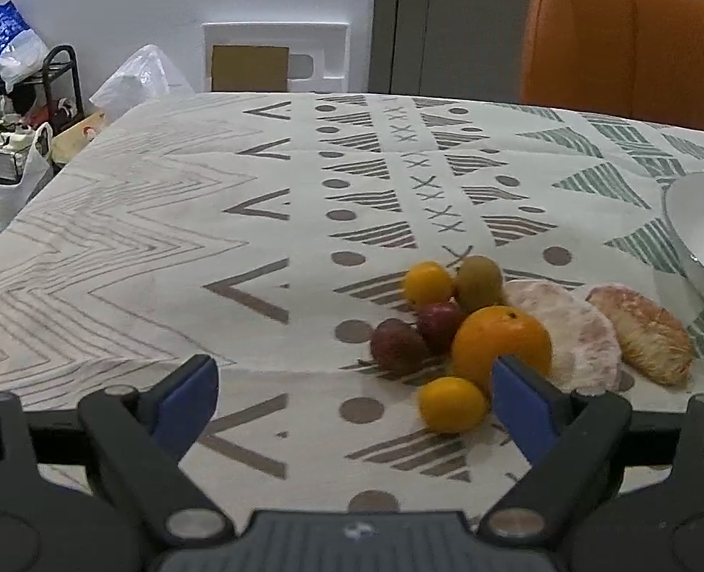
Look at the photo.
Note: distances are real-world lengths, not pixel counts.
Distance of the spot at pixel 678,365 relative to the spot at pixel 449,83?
1.576 m
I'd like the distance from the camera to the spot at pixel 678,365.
0.232 m
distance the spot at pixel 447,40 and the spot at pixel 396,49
0.165 m
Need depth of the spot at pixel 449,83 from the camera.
1.643 m
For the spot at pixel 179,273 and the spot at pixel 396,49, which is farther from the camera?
the spot at pixel 396,49
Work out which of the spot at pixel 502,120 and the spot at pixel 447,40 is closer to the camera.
the spot at pixel 502,120
